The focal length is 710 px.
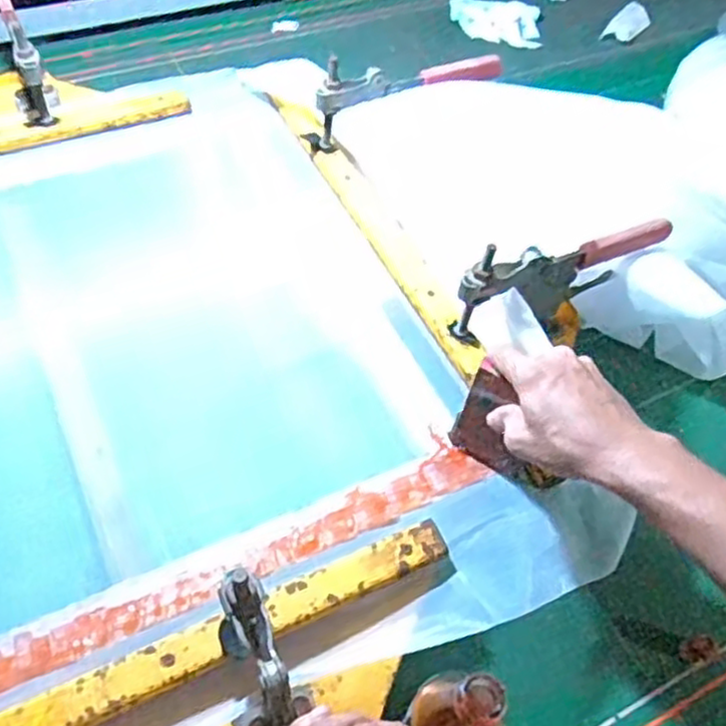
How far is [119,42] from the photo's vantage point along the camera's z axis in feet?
3.332

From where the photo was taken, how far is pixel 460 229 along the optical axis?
73.8 cm

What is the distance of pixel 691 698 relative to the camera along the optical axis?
22.06 inches

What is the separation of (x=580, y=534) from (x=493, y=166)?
14.99 inches

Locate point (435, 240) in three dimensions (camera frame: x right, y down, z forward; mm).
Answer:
(74, -125, 728)

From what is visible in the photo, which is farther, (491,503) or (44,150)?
(44,150)

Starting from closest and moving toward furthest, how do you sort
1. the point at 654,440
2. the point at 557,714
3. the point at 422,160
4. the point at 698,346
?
1. the point at 654,440
2. the point at 557,714
3. the point at 698,346
4. the point at 422,160

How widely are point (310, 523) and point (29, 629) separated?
207 millimetres

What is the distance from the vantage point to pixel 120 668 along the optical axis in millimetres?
463

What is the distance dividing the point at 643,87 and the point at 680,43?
0.469 ft

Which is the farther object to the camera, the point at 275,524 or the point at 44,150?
the point at 44,150

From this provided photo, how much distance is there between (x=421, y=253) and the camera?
0.715m

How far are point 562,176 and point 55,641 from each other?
1.968 feet

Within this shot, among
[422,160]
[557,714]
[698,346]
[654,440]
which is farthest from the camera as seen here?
[422,160]

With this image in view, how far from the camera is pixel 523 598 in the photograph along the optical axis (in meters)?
0.527

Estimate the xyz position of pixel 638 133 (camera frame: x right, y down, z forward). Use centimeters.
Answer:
(26.6, -22.2, 69.0)

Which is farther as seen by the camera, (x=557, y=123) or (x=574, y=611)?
(x=557, y=123)

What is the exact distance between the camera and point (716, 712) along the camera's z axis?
1.819 ft

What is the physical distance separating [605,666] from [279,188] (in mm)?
600

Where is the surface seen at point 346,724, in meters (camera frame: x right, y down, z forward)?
(-0.009, 0.195, 0.385)

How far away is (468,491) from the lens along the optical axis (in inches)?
22.73

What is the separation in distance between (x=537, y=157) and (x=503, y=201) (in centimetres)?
5.3

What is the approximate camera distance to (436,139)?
75.2cm
